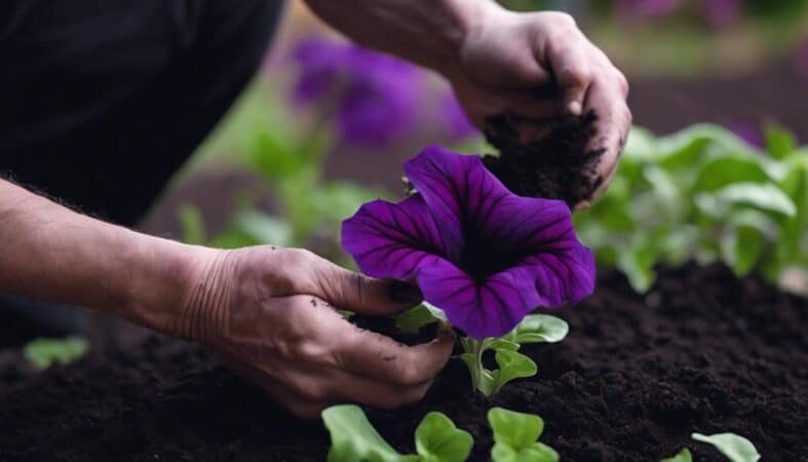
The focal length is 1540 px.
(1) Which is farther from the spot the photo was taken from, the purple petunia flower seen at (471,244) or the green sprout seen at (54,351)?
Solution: the green sprout
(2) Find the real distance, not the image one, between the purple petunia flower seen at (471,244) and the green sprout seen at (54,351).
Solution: 38.0cm
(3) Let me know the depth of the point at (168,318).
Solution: 79.1cm
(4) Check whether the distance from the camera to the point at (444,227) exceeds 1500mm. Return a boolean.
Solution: false
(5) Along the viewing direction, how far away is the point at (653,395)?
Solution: 84.3cm
